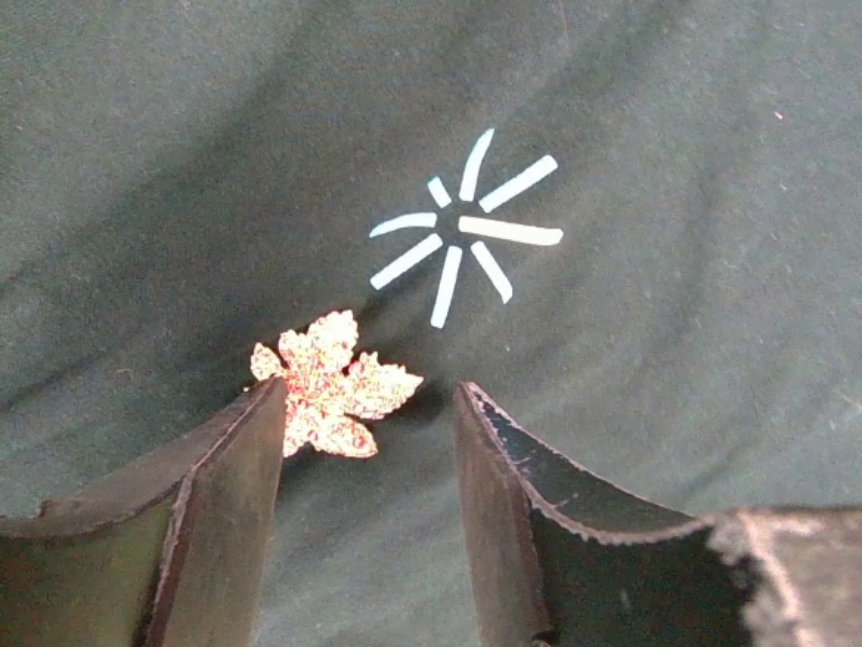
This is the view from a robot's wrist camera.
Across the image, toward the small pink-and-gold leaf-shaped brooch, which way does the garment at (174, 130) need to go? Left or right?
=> right
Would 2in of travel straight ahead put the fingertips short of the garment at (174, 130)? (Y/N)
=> N
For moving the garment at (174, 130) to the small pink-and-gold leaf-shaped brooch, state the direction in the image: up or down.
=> down
